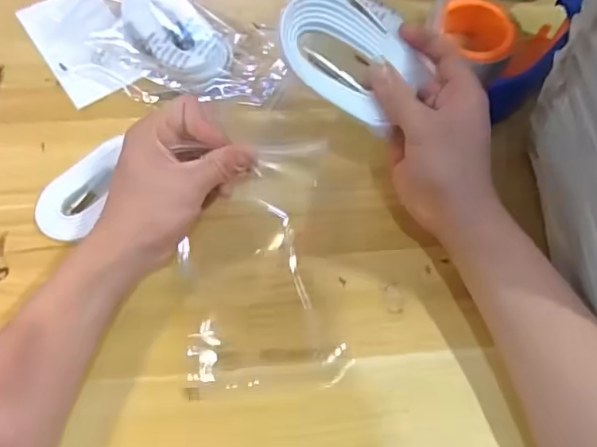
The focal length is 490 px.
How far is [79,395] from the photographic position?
344 mm

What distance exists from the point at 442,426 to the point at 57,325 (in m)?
0.27

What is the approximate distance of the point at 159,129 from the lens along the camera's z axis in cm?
33.8

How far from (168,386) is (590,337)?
0.28 meters

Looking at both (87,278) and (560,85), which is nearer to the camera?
(87,278)

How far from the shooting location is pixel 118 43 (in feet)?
1.48

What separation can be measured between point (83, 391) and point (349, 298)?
8.06 inches

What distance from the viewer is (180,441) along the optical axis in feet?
1.10

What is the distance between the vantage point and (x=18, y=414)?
28.5 cm

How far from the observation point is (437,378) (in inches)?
14.09

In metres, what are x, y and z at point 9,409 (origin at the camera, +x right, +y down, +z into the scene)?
(-0.170, 0.110, 0.285)

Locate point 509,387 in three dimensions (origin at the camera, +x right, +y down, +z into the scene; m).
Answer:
(0.147, 0.116, 0.346)

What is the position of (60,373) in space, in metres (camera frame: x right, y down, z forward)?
(-0.149, 0.094, 0.303)

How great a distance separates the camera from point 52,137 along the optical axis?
0.42 meters

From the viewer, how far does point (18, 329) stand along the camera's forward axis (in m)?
0.30

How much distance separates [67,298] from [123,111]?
0.20m

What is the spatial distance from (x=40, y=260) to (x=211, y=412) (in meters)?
0.18

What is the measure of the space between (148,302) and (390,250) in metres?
0.20

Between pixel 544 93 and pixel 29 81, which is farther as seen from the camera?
pixel 29 81

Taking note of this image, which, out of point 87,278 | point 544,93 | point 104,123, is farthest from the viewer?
point 104,123

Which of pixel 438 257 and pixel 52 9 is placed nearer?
pixel 438 257

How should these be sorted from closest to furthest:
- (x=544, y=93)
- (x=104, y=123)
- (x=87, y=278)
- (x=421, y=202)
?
(x=87, y=278), (x=421, y=202), (x=544, y=93), (x=104, y=123)

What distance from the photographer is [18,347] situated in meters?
0.30
